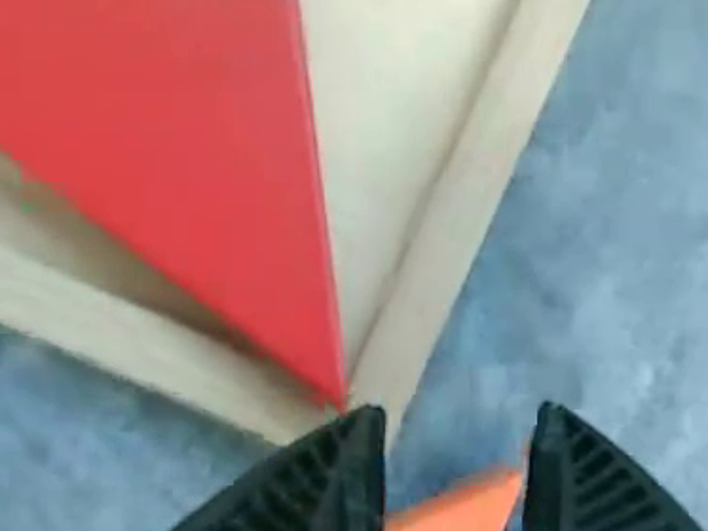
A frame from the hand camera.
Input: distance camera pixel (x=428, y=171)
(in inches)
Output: approx. 5.2 inches
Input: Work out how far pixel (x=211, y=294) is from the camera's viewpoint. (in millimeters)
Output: approx. 120 millimeters
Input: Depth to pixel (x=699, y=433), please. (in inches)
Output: approx. 5.4 inches
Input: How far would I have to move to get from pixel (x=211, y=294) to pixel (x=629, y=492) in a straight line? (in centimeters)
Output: approx. 6.1 centimeters
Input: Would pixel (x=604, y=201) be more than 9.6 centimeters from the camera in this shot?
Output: yes
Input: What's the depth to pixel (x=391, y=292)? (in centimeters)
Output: approx. 12.9 centimeters
